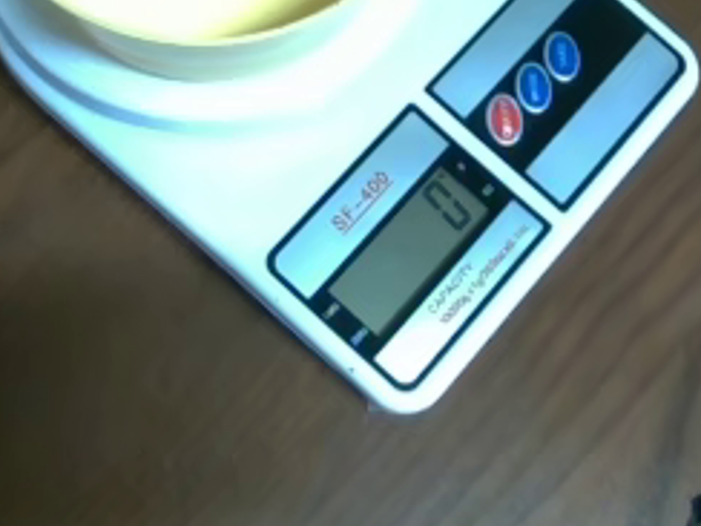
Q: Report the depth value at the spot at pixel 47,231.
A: 28.0 cm
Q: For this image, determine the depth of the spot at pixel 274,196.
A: 26.9 cm
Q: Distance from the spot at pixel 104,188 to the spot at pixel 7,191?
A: 3.1 cm
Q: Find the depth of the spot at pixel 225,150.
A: 27.1 cm
